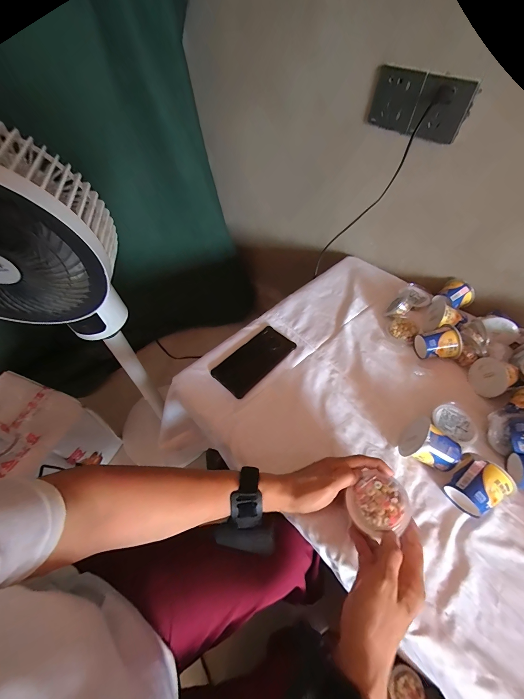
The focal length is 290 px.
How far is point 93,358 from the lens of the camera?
105.6cm

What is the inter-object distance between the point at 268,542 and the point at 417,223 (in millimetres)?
696

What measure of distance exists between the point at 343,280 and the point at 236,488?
0.56 m

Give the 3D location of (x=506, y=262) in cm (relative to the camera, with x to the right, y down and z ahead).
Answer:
(51.4, -18.2, 60.2)

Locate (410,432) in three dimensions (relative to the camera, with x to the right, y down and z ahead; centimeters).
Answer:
(23.3, 13.0, 44.8)

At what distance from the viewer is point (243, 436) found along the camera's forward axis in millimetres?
439

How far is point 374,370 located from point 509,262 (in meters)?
0.38

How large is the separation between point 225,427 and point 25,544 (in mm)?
260

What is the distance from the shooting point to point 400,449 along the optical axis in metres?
0.44

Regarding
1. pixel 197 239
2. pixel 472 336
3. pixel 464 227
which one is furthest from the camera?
pixel 197 239

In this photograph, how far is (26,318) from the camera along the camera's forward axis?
407 mm

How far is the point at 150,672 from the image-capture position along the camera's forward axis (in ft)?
1.01

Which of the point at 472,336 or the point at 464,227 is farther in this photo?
the point at 464,227

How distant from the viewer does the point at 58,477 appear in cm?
28.6

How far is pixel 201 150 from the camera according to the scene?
1.05 meters

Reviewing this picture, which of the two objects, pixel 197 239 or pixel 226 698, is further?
pixel 197 239

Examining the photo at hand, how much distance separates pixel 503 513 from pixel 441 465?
0.354ft

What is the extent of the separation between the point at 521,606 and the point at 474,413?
0.26 m

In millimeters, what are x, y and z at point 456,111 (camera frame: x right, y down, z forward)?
(341, -417, 501)

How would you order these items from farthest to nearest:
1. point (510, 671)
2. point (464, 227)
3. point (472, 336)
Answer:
point (464, 227), point (472, 336), point (510, 671)

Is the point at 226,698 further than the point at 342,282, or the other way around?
the point at 342,282

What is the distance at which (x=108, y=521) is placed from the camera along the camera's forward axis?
28.1 centimetres

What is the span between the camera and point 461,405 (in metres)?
0.51
